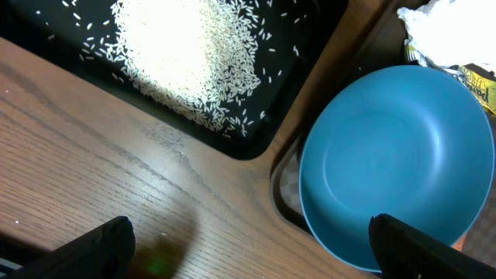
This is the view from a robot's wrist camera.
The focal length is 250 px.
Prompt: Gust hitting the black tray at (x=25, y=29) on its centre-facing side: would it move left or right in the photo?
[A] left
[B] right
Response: [A] left

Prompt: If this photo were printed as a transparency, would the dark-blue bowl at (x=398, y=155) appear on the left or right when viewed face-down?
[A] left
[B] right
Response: [A] left

